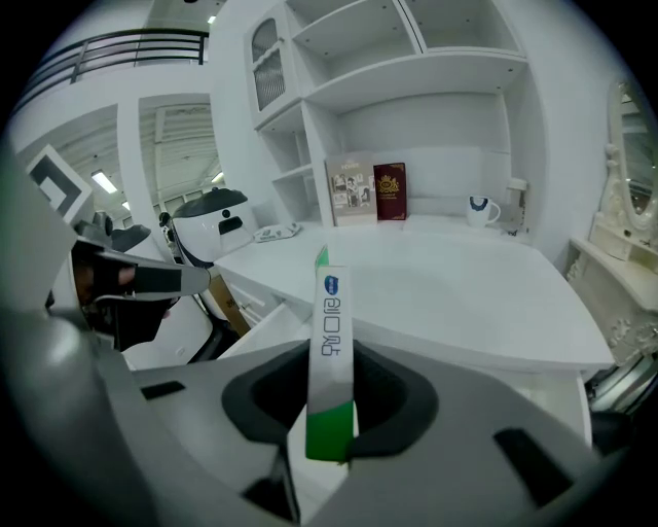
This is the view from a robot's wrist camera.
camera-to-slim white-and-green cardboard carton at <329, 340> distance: 8.9cm
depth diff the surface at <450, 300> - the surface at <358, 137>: -37.1cm
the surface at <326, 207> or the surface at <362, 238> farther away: the surface at <326, 207>
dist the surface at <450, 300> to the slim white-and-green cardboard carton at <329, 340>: 19.5cm
